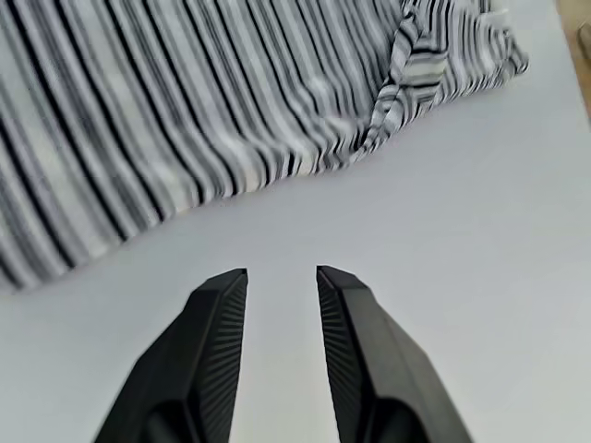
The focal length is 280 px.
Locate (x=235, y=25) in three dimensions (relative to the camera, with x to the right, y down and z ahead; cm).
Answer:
(-3.1, -11.7, 15.2)

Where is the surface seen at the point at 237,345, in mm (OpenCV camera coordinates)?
(-17, 32, 85)

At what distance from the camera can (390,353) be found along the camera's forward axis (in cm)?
6.1

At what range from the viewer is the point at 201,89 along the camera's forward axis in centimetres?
14.1

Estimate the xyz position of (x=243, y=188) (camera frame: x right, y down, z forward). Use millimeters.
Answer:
(-25, -27, 142)

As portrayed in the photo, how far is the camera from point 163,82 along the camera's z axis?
13.3 centimetres

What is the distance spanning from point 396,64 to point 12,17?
0.206 metres

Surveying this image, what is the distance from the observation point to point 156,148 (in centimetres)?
12.8

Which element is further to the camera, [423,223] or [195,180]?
[423,223]

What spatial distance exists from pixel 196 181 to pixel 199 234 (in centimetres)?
2.5

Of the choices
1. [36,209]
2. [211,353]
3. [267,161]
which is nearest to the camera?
[211,353]

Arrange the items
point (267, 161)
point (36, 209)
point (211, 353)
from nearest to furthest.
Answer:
point (211, 353), point (36, 209), point (267, 161)

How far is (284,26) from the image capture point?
0.543 feet

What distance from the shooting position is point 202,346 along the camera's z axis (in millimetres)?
61

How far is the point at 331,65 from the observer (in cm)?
17.8

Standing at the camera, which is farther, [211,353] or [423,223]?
[423,223]

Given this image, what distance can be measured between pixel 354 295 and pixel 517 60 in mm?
334

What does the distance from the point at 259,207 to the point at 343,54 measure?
0.389 feet

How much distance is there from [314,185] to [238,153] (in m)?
0.048

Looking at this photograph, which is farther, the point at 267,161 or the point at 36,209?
the point at 267,161

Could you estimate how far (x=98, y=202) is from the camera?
116 millimetres

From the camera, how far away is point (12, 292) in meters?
0.104

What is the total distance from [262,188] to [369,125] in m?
0.087
